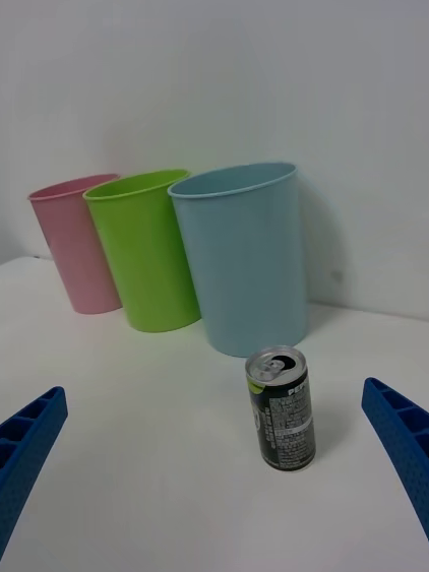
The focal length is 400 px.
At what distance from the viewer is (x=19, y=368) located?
607mm

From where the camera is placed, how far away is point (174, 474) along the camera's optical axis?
1.246 feet

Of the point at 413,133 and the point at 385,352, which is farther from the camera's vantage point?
the point at 385,352

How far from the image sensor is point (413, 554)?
282mm

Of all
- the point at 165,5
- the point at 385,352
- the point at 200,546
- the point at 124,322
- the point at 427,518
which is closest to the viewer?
the point at 427,518

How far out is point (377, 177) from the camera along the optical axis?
49.2 cm

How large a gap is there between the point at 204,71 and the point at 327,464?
0.524 metres

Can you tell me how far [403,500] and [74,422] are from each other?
1.156ft

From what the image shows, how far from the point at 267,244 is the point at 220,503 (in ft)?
0.887

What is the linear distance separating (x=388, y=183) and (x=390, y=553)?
38.6 centimetres

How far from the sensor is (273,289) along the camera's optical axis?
491 millimetres

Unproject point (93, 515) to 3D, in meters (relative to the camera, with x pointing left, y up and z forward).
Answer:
(0.109, -0.206, 0.356)

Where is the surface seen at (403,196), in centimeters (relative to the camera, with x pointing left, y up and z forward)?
(-23.0, 10.9, 48.4)

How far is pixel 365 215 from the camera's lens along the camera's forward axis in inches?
20.51

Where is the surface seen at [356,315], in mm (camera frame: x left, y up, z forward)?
(-204, -42, 575)

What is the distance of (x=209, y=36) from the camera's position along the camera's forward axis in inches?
21.22

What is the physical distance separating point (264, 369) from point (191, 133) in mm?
428

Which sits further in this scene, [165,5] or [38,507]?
[165,5]

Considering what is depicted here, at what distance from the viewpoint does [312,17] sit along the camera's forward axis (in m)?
0.457

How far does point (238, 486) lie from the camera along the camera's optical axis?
35.7 centimetres

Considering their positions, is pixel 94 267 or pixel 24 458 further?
pixel 94 267

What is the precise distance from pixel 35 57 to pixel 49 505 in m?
0.781

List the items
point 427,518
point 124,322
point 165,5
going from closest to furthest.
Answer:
1. point 427,518
2. point 165,5
3. point 124,322
